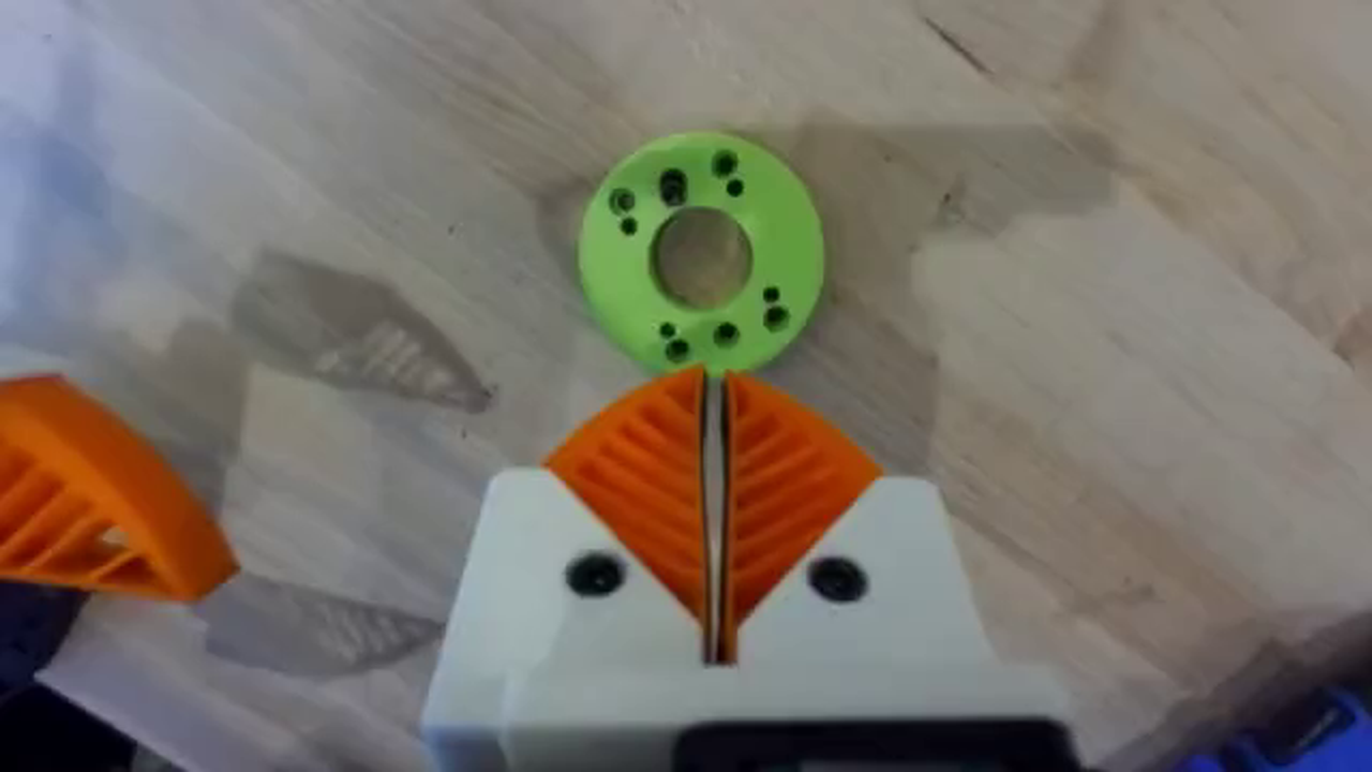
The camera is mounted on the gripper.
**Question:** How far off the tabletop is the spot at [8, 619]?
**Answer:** 0.026 m.

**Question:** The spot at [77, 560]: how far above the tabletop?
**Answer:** 0.159 m.

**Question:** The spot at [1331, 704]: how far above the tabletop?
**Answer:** 0.024 m.

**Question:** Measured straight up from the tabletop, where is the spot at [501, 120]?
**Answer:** 0.000 m.

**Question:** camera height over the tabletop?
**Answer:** 0.300 m.

